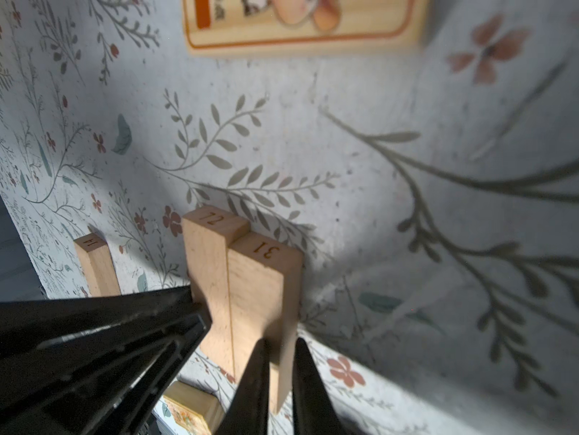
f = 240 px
> How far away from the viewer does pixel column 242, row 172 sit in mm?
About 90 mm
> Which is farther out, pixel column 170, row 292 or pixel column 353, row 177?
Pixel column 170, row 292
> What's the distance to pixel column 230, row 394 from the camera position in mm?
About 162 mm
